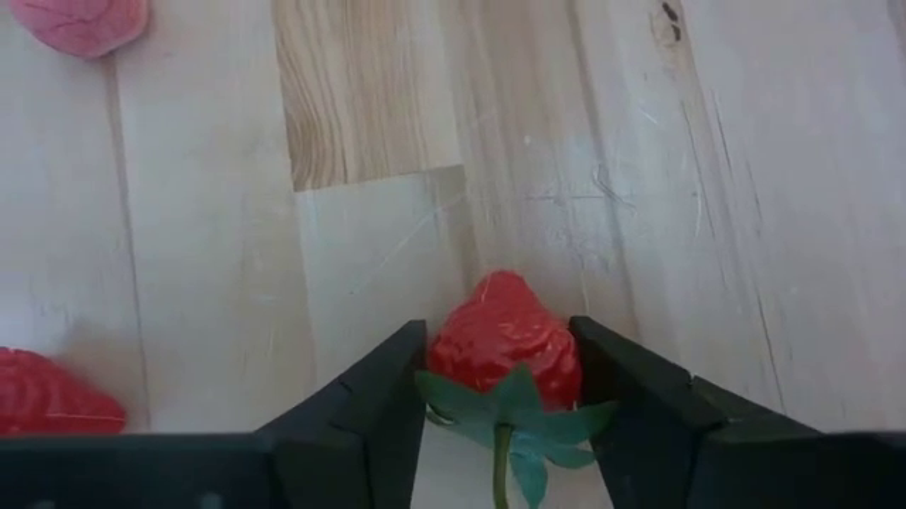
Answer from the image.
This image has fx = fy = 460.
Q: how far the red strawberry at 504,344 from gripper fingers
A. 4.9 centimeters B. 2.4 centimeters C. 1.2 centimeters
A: B. 2.4 centimeters
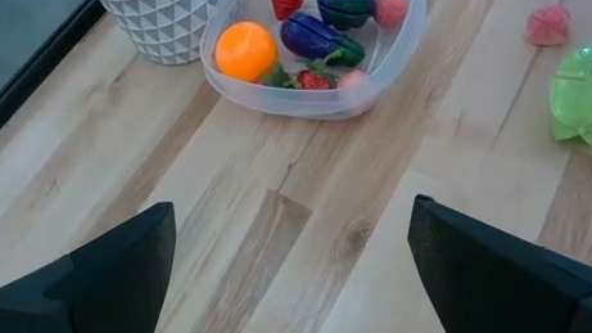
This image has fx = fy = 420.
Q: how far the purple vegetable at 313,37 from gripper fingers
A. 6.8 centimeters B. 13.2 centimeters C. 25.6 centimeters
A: C. 25.6 centimeters
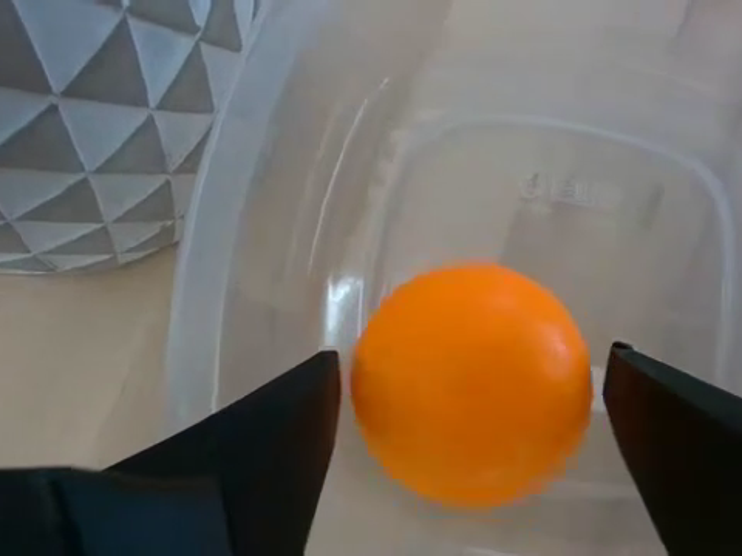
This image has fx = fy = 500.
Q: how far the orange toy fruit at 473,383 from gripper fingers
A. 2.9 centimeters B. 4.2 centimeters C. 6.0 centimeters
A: A. 2.9 centimeters
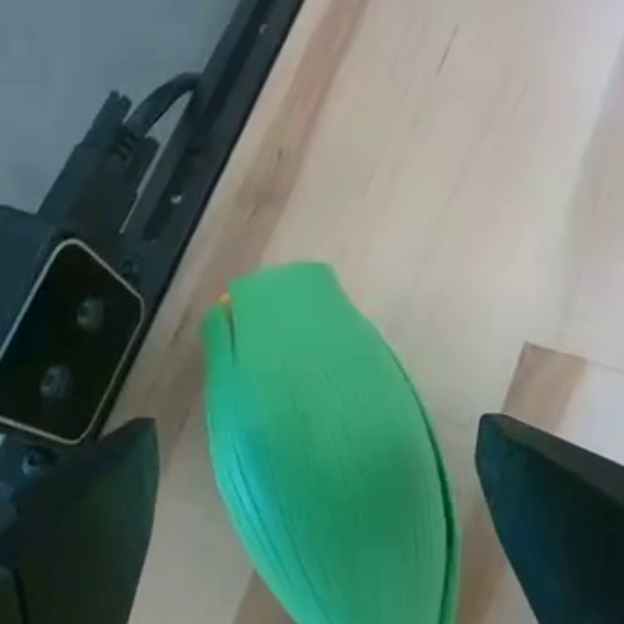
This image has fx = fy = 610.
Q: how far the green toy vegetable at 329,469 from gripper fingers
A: 0.8 centimeters
